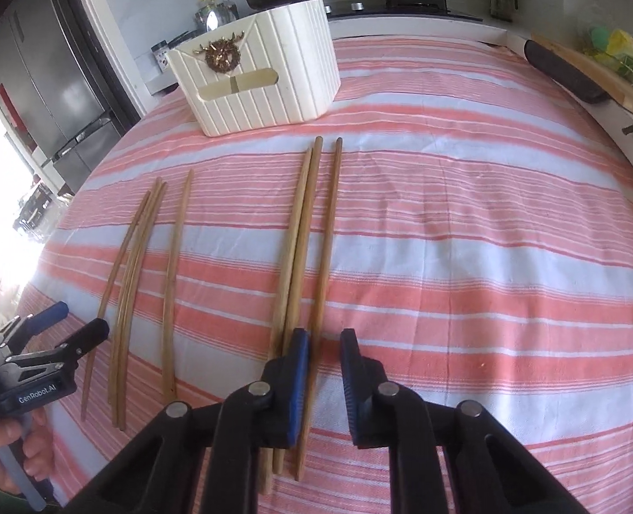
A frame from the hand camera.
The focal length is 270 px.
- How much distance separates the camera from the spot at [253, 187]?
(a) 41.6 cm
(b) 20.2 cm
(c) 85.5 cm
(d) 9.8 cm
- b
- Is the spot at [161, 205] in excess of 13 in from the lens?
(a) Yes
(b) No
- b
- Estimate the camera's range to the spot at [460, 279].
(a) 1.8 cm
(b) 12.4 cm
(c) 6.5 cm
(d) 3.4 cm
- b
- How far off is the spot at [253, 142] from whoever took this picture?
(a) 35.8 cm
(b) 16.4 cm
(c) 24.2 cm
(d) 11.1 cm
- c
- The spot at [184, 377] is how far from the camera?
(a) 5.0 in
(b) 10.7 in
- a
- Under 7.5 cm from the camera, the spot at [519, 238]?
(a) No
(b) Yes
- a
